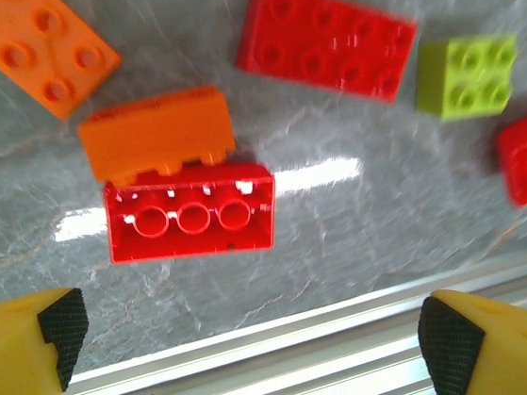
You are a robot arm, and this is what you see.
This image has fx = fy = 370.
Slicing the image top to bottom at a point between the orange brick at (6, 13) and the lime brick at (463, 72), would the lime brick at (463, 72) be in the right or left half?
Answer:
right
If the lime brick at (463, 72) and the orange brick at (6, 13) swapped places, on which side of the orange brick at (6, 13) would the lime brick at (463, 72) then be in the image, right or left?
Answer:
left
